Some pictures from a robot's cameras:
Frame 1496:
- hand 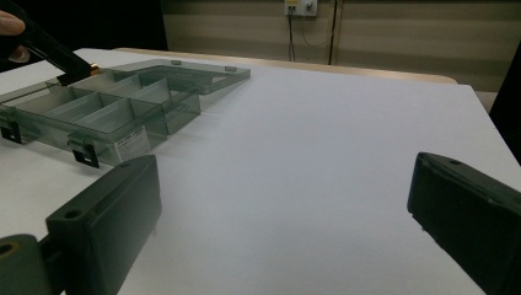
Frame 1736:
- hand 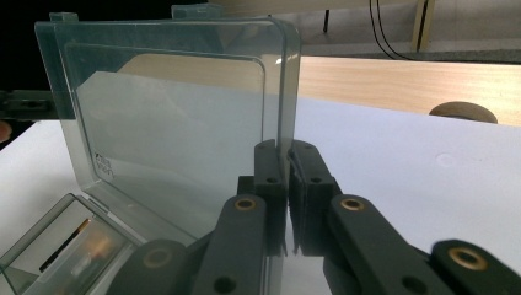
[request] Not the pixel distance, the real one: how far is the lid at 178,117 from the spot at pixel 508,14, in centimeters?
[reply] They're about 178.8 cm apart.
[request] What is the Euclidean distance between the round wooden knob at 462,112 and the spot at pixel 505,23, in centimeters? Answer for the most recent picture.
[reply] Around 150.9 cm, point to point.
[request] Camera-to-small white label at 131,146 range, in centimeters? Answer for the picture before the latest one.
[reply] 24.3 cm or so.
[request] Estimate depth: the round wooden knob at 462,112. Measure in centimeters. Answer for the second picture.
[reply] It's about 24.0 cm away.
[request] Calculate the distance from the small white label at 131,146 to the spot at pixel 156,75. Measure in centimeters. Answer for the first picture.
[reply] 13.2 cm or so.
